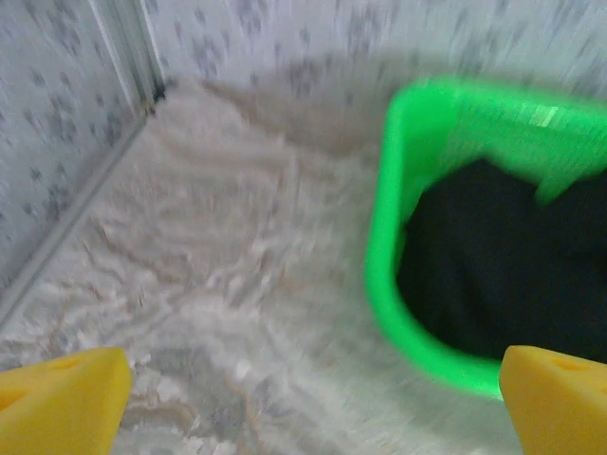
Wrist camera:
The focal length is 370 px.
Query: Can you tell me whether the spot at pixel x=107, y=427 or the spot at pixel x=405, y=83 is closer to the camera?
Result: spot at pixel x=107, y=427
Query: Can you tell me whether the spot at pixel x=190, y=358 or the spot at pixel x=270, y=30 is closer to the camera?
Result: spot at pixel x=190, y=358
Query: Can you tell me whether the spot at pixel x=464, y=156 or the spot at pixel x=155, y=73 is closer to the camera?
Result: spot at pixel x=464, y=156
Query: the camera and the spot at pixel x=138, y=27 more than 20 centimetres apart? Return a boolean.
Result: true
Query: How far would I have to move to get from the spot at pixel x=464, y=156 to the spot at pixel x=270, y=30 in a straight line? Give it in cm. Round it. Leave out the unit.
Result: 24
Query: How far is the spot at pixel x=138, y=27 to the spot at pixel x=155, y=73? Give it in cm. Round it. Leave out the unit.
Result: 6
